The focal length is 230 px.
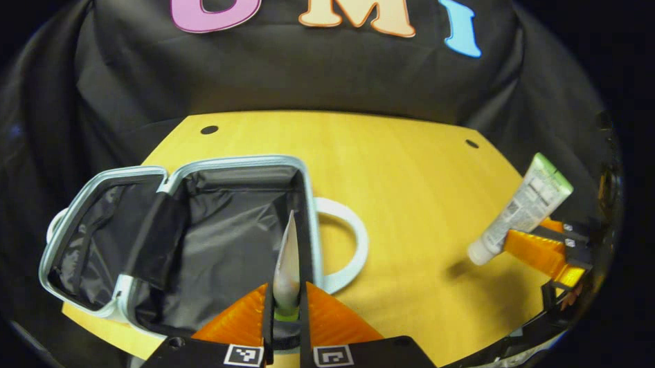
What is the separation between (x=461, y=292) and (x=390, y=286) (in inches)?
5.42

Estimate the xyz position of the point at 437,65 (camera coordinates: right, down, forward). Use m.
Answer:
(0.377, -0.437, 0.561)

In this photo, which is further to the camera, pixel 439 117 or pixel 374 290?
pixel 439 117

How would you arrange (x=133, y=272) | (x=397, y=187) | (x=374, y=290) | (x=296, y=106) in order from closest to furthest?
(x=133, y=272) < (x=374, y=290) < (x=397, y=187) < (x=296, y=106)

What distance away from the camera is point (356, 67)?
22.43 inches

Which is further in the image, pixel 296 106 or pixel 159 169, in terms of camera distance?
pixel 296 106

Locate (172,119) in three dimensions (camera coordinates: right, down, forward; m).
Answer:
(-0.534, -0.276, 0.615)

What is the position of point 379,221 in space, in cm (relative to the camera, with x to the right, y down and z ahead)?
(9.4, 7.2, 37.8)

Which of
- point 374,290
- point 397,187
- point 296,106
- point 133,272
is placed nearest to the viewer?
point 133,272

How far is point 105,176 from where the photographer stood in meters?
0.299

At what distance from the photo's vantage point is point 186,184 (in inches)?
12.96

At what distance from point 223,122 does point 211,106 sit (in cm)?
9.0

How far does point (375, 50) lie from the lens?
1.731ft

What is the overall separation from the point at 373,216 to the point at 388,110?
0.483 metres

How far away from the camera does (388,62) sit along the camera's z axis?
1.838 ft

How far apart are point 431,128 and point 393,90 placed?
0.204 metres

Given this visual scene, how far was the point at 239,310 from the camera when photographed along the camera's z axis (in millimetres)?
89

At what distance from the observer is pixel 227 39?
44.5 cm

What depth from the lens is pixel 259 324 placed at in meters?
0.079

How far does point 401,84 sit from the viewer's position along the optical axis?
619 millimetres

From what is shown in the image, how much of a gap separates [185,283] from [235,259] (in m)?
0.084

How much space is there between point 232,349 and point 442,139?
30.76 inches

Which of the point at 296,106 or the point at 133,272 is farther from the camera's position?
the point at 296,106
